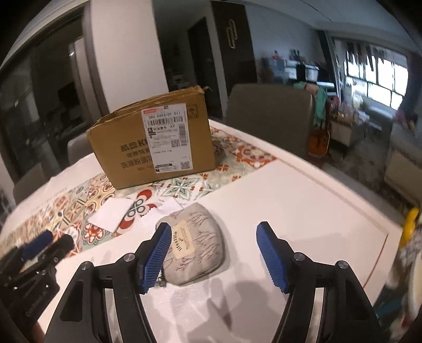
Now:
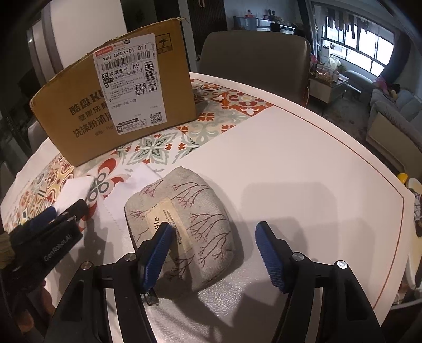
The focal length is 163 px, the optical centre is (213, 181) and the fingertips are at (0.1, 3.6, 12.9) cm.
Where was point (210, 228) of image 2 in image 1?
[208, 240]
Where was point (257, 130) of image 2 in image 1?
[260, 181]
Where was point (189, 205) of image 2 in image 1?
[198, 226]
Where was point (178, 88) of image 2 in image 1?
[202, 146]
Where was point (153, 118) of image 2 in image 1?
[183, 165]
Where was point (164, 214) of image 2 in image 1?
[181, 230]
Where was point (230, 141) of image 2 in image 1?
[237, 189]
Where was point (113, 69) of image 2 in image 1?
[156, 126]
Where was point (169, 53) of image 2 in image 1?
[196, 119]
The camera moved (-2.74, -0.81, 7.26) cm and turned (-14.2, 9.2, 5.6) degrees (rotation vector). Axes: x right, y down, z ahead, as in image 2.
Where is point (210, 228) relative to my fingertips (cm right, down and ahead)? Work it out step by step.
Match in image 1: (208, 240)
Lens distortion: too large to triangulate
Depth by eye ≈ 10.3 cm
Right of the camera = (x - centre x) · depth / focal length = (210 - 213) · 10.3 / 163 = -0.2 cm
Down from the camera = (y - centre y) · depth / focal length = (228 - 181) · 10.3 / 163 = 3.0 cm
Offset = (right, down, depth) - fingertips = (-0.2, 3.0, 10.3) - (0.1, 3.6, 12.9) = (-0.3, -0.6, -2.6) cm
Is that point where the fingertips would close? maybe
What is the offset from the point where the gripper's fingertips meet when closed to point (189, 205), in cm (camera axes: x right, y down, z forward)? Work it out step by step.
Match in image 1: (198, 226)
Lens distortion: small
Without the rotation = (198, 226) rotated by (14.2, -9.2, -5.6) degrees = (174, 188)
Shift in y = 188 - 205 = -17 px
Pixels from centre = 188 - 181 = 7 px
Depth = (focal length · move down - pixels from centre · move ahead) / shift = (163 · (-0.81) - 7 · 7.26) / (-17) = (-132.03 - 50.82) / (-17) = -182.85 / (-17) = 10.8 cm
Right of the camera = (x - centre x) · depth / focal length = (189 - 213) · 10.8 / 163 = -1.6 cm
Down from the camera = (y - centre y) · depth / focal length = (205 - 181) · 10.8 / 163 = 1.6 cm
Offset = (right, down, depth) - fingertips = (-1.6, 1.6, 10.8) - (0.1, 3.6, 12.9) = (-1.7, -2.0, -2.1) cm
Is that point where the fingertips would close? no
